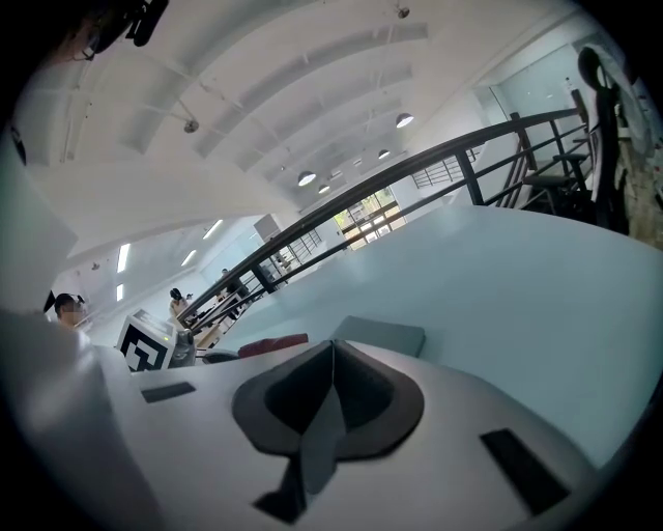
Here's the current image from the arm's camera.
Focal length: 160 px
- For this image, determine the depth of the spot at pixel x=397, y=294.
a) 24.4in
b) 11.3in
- b) 11.3in
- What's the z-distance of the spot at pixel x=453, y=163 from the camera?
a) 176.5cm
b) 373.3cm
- b) 373.3cm
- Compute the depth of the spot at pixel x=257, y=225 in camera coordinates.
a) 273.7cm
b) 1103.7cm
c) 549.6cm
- c) 549.6cm
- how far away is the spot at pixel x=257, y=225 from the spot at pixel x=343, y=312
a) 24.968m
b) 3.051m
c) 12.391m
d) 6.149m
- d) 6.149m
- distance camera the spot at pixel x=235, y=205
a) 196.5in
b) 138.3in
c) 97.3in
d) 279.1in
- b) 138.3in
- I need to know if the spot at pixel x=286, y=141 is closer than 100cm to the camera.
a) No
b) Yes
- a) No
